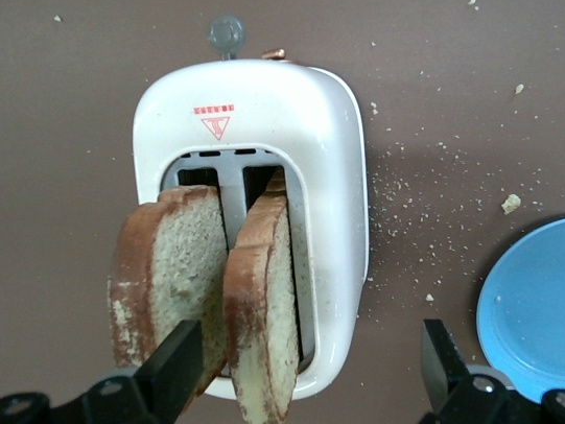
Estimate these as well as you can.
To line up with the toast slice at x=165, y=280, the gripper should sidestep left.
In the image, the sideways direction toward the toaster at x=226, y=121 for the gripper is left.
In image terms, the vertical direction the toaster at x=226, y=121 must move to reach the toast slice at x=165, y=280 is down.
